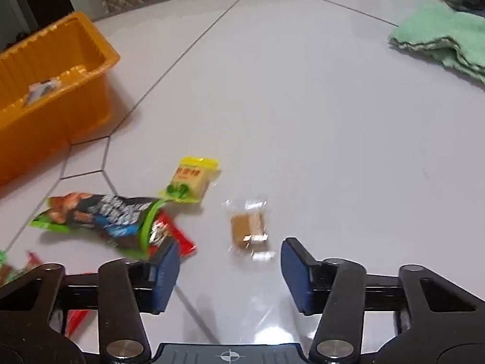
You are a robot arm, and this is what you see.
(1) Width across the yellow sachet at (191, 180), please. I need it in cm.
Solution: 2.7
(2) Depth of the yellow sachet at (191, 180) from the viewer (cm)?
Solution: 25.3
